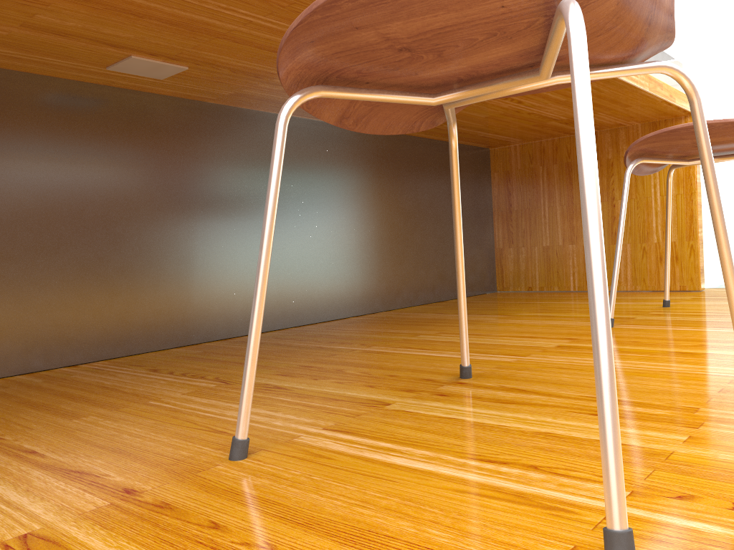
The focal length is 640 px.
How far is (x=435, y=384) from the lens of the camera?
34.6 inches

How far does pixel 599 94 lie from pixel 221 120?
0.96 metres

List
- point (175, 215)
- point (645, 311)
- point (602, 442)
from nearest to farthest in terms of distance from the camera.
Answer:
point (602, 442), point (175, 215), point (645, 311)

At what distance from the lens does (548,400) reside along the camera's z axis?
2.48 feet

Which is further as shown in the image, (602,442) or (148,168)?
(148,168)

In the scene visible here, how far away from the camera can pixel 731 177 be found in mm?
2042

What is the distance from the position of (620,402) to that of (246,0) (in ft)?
2.41

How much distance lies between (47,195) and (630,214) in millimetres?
1757

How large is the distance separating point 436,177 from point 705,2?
21.9 ft

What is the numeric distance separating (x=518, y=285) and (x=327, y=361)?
4.78ft

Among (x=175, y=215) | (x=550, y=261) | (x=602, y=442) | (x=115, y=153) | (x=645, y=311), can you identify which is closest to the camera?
(x=602, y=442)

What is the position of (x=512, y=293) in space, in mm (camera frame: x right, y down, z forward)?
(539, 70, 2348)

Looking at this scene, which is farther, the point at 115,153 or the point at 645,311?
the point at 645,311

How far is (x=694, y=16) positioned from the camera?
7584mm

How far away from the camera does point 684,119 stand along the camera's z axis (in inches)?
79.0

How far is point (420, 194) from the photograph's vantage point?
2113mm

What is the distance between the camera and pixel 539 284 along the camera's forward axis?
237 cm

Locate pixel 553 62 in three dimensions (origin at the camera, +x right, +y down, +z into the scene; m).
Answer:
(0.16, -0.18, 0.55)

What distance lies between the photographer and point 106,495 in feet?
1.74

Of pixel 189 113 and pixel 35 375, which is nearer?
pixel 35 375

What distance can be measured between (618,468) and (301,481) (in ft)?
0.87

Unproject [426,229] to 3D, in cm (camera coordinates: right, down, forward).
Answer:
(20, -15, 213)

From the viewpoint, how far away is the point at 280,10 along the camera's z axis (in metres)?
0.95
